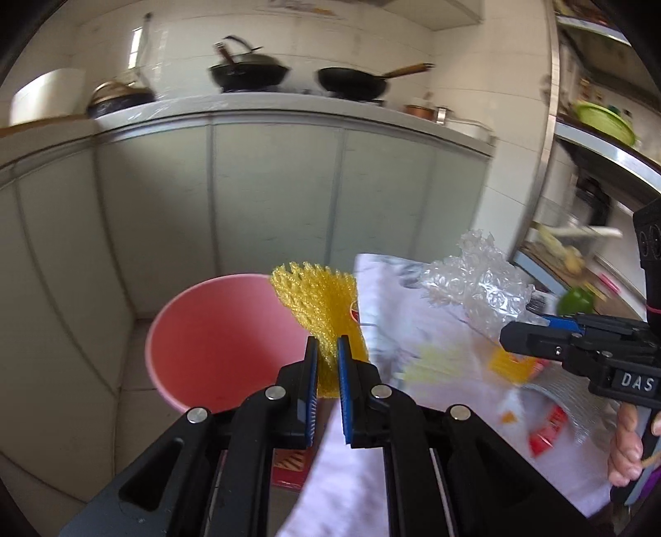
Where in the image do you see the pink bucket, and how far from the camera (in centimetres)? Answer "can't see it" if you can't see it. Answer: (214, 343), 35.6 cm
Depth to point (297, 107), please. Answer: 59.5 cm
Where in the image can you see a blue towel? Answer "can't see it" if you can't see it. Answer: can't see it
the depth at point (416, 176)? Answer: 87.2 cm
